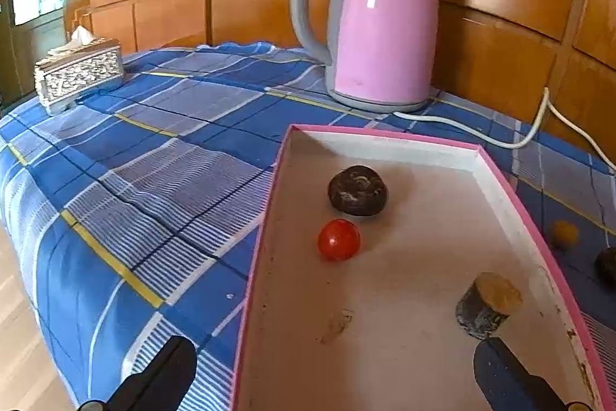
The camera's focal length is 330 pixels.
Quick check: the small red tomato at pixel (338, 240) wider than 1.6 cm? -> yes
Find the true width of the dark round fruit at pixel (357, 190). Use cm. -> 4.4 cm
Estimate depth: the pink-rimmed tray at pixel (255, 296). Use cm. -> 16.5 cm
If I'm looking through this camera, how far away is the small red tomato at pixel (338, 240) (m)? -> 0.201 m
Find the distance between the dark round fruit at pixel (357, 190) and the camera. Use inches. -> 9.2 in
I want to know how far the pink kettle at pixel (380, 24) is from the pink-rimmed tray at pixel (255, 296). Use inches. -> 13.4 in
